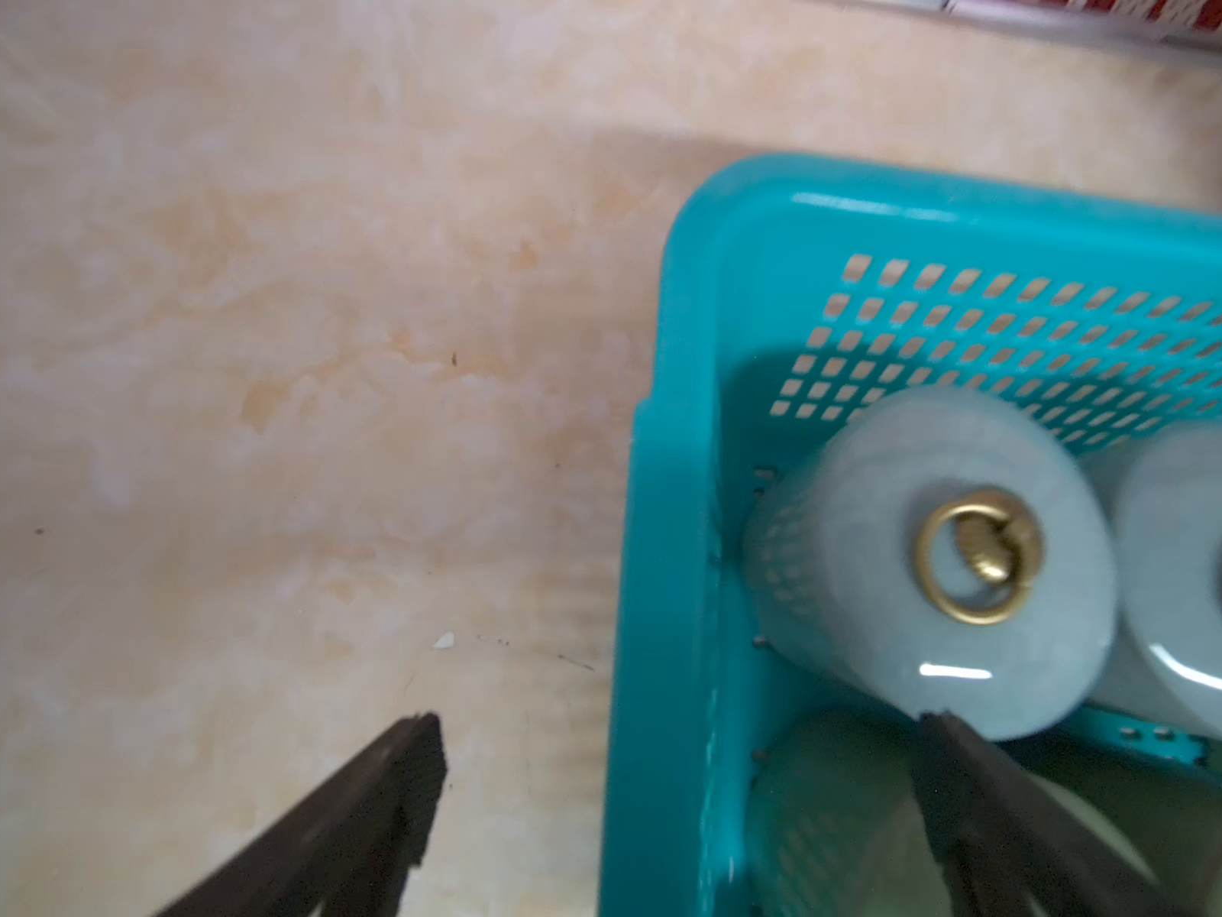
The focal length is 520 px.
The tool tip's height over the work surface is 100 millimetres.
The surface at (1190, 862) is 69 millimetres above the work surface.
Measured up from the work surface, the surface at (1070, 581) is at 95 millimetres.
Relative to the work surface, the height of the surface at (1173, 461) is 90 millimetres.
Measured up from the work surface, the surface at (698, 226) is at 105 millimetres.
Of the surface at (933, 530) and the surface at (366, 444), the surface at (366, 444) is lower.
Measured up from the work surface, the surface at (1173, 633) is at 87 millimetres.
